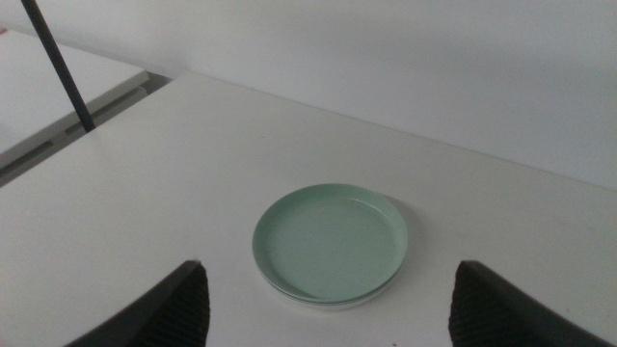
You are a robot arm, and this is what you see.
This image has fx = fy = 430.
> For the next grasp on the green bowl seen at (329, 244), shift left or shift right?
The green bowl seen at (329, 244)? right.
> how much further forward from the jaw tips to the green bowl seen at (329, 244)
Approximately 37.9 cm.
